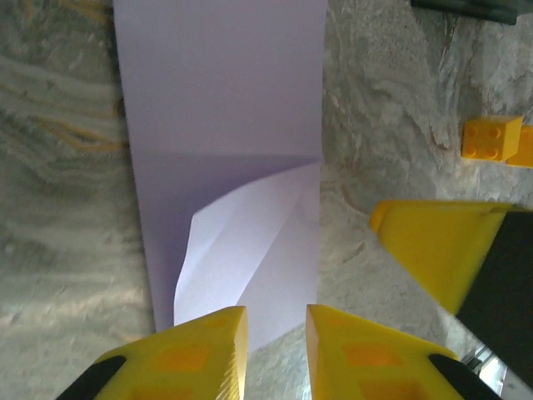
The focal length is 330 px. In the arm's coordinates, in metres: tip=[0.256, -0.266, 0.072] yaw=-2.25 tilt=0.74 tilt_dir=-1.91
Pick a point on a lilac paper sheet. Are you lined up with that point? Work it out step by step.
Lilac paper sheet: pixel (221, 75)
Going straight down, the gripper lands at: (186, 262)
Gap right in the image ~ 0.018 m
Gap up in the image ~ 0.075 m
Image right, in the arm's axes = (cos(yaw), sin(yaw)) = (cos(-2.25), sin(-2.25)) = (-0.628, -0.778)
Image up, in the arm's axes = (-sin(yaw), cos(yaw)) = (0.778, -0.628)
Move = gap right * image right + gap up * image up = 0.018 * (-0.628, -0.778) + 0.075 * (0.778, -0.628) = (0.047, -0.061) m
Goal = tip + move = (0.256, -0.266) + (0.047, -0.061) = (0.303, -0.327) m
Length of the move = sqrt(0.047**2 + (-0.061)**2) = 0.077 m
Lined up (within 0.02 m)? 0.077 >= 0.02, so no
